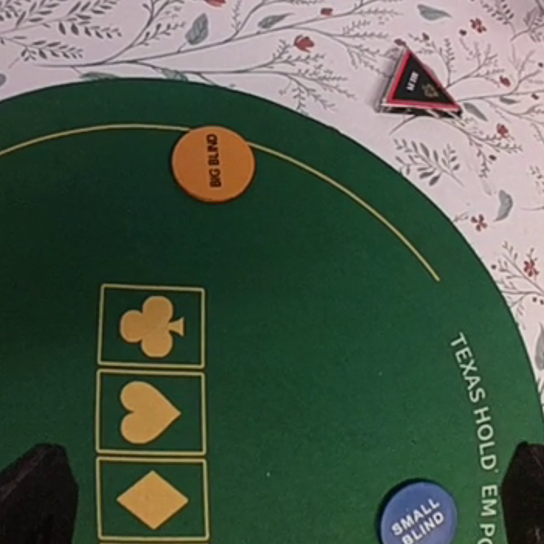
down or up in the image to keep the gripper away from the blue disc at [419, 523]? up
Getting the dark red-edged triangular marker at [414, 92] to the orange disc at [211, 157] means moving it which way on screen, right or left? left
To bring the blue disc at [419, 523] to the orange disc at [211, 157], is the motion to the right or to the left in the image? left
The dark red-edged triangular marker at [414, 92] stays where it is. Does the blue disc at [419, 523] need to move up or down in the image to get there? up
To place the blue disc at [419, 523] at the orange disc at [211, 157], would a person move it down or up in the picture? up
